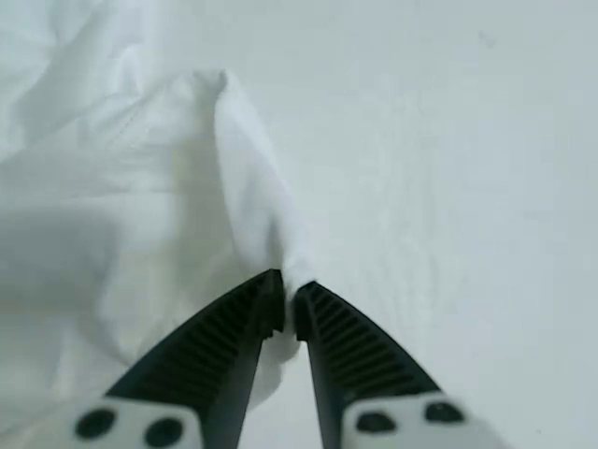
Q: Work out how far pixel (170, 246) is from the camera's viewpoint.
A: approximately 16.2 centimetres
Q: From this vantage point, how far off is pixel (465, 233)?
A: approximately 21.1 centimetres
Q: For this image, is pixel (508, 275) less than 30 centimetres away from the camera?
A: yes
